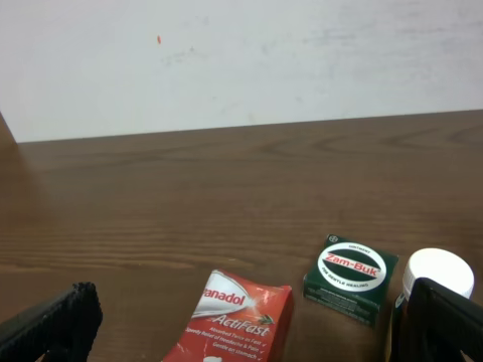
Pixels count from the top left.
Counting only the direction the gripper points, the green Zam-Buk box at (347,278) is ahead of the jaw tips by 13.5 cm.
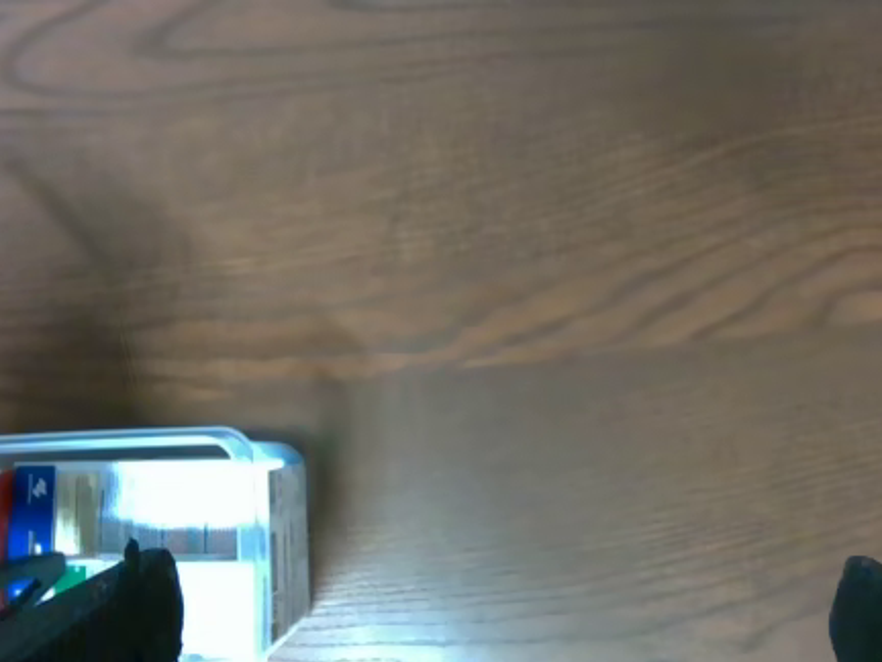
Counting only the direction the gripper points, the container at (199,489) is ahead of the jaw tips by 24.1 cm.
